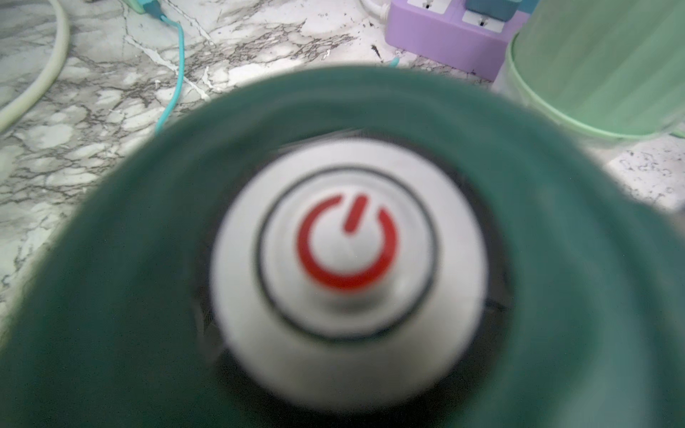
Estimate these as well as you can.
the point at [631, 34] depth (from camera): 89mm
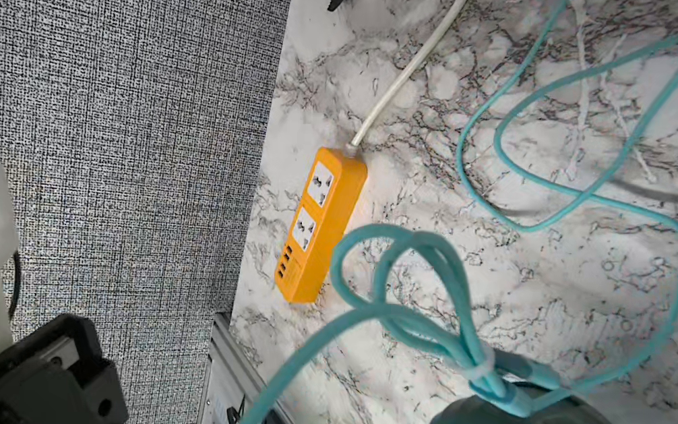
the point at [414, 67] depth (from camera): 416mm
